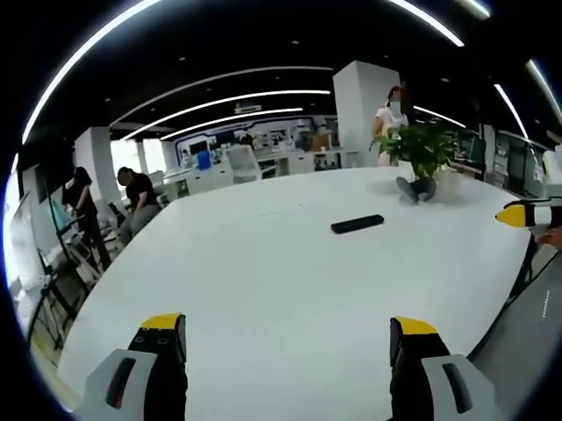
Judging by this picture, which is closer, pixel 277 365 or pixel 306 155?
pixel 277 365

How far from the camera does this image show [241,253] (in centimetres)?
40.7

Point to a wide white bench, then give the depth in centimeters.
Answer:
(263, 272), 34.0 centimeters

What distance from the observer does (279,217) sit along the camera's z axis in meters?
0.560

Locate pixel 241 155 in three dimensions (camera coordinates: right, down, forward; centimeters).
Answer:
(-54.7, -77.4, 194.8)

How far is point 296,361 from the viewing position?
176mm

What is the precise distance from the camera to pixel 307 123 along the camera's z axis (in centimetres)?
465.4

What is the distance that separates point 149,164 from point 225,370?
5535mm

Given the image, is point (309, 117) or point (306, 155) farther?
point (309, 117)

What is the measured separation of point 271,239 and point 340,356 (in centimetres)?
31.5

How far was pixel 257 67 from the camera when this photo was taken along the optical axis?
2.490m

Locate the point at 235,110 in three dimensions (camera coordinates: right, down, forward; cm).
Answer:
(-158.8, -329.8, 450.7)

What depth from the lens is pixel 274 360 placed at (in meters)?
0.180

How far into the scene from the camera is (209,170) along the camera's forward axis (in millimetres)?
2453

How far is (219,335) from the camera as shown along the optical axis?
0.215 m

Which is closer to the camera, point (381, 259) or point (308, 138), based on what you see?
point (381, 259)

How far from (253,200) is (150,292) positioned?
21.09 inches

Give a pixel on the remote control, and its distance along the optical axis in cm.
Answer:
(357, 224), 44.7 cm

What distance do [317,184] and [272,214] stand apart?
14.25 inches

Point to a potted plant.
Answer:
(418, 147)
